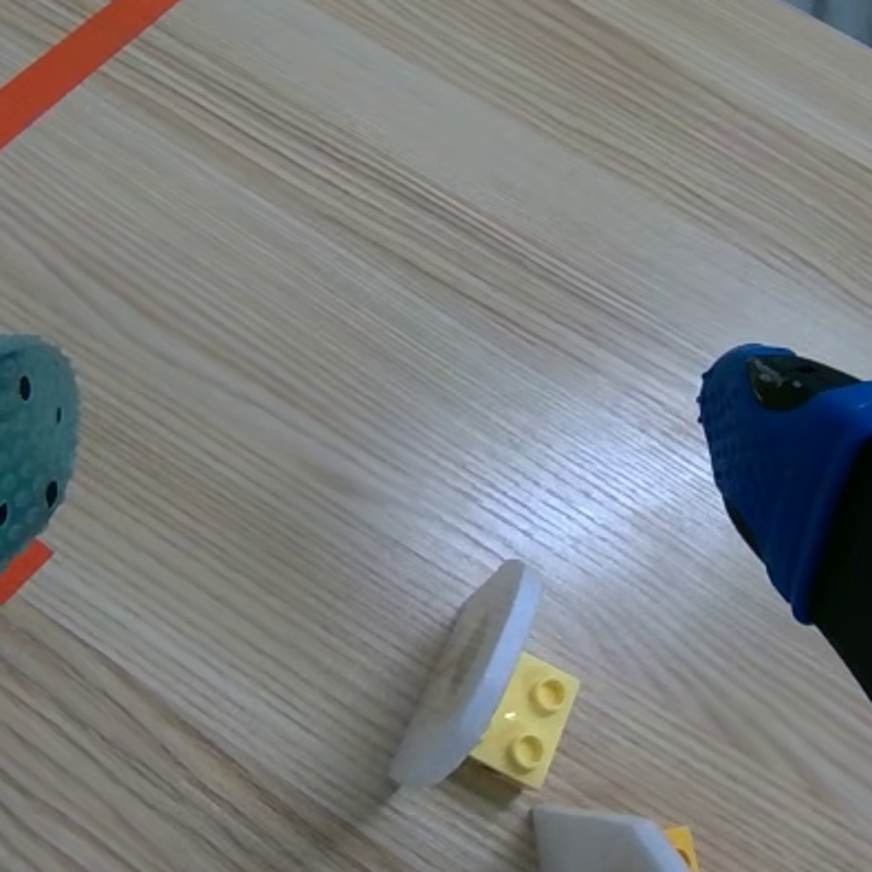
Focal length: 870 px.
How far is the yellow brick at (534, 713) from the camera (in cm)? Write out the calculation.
True span ~ 3.2 cm
Opposite edges: (503, 775), (558, 667)
Apparent span = sqrt((558 - 503)**2 + (775 - 667)**2) = 121 px
Distance = focal length * true span / apparent span = 870 * 3.2 / 121 = 23.0 cm
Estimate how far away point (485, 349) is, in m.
0.31
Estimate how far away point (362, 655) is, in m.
0.26
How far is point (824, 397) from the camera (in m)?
0.09
